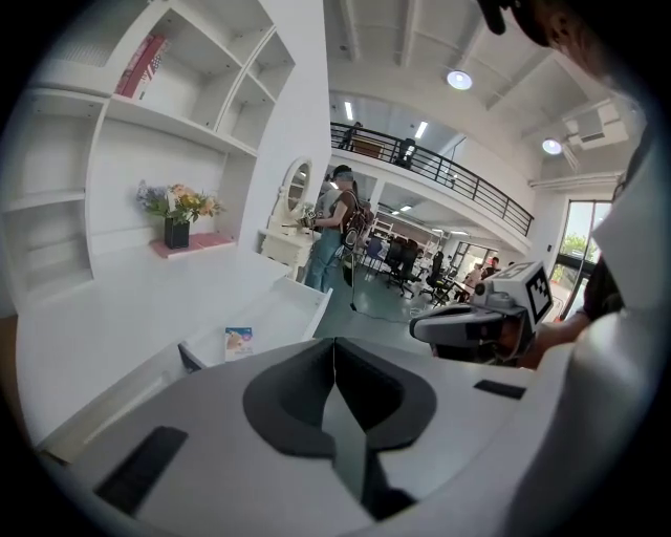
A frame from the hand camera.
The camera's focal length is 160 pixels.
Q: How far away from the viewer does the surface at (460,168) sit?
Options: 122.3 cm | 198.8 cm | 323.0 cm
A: 323.0 cm
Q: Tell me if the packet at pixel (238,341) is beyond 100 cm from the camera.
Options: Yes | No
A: No
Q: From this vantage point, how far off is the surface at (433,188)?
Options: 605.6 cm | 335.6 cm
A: 335.6 cm
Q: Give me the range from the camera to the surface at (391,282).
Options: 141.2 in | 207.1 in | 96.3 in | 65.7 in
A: 141.2 in
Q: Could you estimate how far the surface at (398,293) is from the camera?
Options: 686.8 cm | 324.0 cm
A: 324.0 cm
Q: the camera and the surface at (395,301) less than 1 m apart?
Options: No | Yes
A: No
